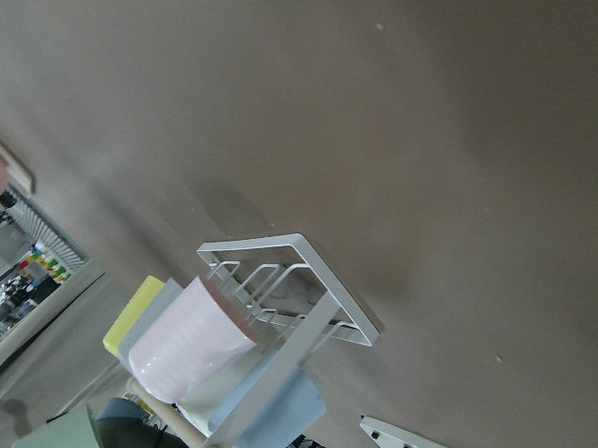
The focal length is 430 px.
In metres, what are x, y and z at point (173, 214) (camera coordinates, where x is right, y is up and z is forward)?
(-0.161, 0.011, 0.550)

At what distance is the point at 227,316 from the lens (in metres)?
0.317

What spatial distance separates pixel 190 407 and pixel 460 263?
285mm

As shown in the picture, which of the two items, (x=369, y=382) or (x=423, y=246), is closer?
(x=423, y=246)

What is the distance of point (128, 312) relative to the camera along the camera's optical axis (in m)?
0.457

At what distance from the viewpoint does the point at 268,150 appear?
0.309 m

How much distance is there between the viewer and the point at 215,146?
0.354 metres

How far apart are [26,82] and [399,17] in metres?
0.555

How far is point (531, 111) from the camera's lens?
17.1 cm

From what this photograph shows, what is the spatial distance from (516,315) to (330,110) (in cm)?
16.7

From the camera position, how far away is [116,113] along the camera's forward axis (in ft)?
1.443

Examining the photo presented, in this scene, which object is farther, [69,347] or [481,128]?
[69,347]

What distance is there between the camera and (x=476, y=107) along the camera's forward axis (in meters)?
0.185

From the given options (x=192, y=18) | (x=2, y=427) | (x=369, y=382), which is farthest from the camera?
(x=2, y=427)

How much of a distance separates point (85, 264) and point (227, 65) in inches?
71.26

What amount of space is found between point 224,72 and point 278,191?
3.96 inches

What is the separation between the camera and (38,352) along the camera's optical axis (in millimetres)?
1781

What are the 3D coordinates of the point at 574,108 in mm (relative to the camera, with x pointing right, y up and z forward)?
(102, 42, 160)

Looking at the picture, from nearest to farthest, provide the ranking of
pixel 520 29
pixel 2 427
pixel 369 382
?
1. pixel 520 29
2. pixel 369 382
3. pixel 2 427

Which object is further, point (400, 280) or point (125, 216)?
point (125, 216)

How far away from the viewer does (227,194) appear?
0.404 meters

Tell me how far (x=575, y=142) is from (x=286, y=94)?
0.151 metres

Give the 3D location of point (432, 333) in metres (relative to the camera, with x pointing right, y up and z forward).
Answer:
(0.105, -0.088, 0.343)
